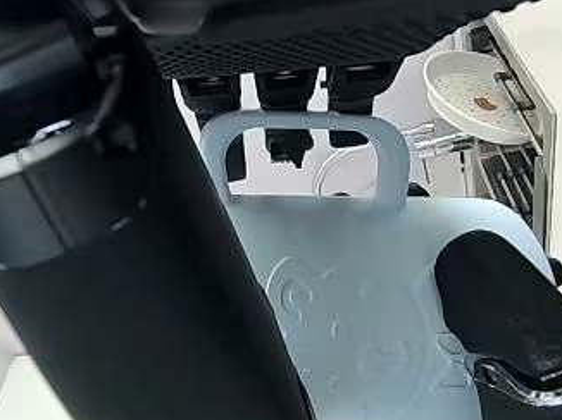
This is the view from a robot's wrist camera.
depth to the spot at x=259, y=364 - 3.4 in.
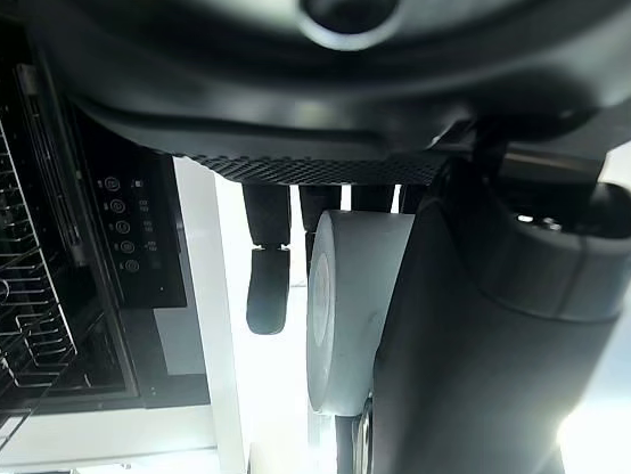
depth to the spot at x=478, y=286 - 2.1 in.
